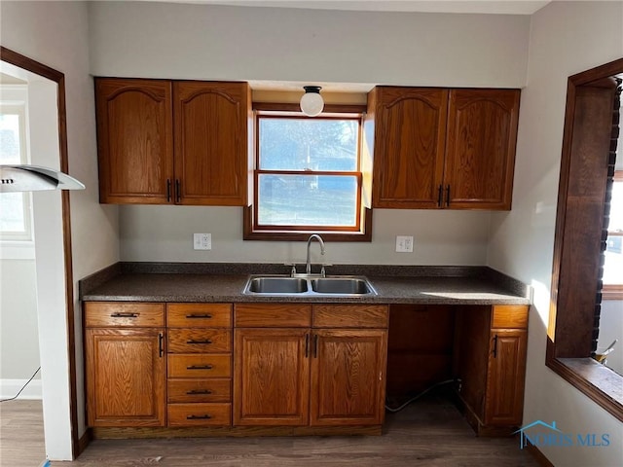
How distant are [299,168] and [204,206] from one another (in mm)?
728

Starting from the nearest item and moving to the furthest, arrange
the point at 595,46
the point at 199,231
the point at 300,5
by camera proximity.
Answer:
the point at 595,46 → the point at 300,5 → the point at 199,231

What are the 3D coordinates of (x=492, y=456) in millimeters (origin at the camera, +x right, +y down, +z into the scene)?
(1058, 1309, 2338)

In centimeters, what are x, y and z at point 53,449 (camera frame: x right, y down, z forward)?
(-145, 121, 224)

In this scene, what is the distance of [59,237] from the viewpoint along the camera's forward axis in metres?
2.11

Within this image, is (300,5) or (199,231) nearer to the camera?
(300,5)

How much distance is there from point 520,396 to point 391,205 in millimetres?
1418

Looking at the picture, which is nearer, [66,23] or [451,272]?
[66,23]

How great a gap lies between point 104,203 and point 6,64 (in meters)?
0.97

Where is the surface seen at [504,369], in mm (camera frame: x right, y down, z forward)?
(1180, 829, 2438)

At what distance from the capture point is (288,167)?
2.92 metres

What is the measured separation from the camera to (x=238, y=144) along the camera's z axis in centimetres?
249

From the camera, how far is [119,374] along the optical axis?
7.68ft

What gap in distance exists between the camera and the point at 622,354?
3.07 metres

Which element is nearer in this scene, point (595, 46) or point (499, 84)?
point (595, 46)

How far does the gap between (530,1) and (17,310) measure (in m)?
3.90

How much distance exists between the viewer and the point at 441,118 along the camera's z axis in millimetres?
2514

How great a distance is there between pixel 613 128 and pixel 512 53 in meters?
0.77

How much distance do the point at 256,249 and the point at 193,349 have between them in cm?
83

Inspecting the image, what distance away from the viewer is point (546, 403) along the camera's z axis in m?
2.26

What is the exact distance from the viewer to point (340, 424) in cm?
245

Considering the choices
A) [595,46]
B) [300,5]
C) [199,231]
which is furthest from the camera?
[199,231]

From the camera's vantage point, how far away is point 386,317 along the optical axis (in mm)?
2377
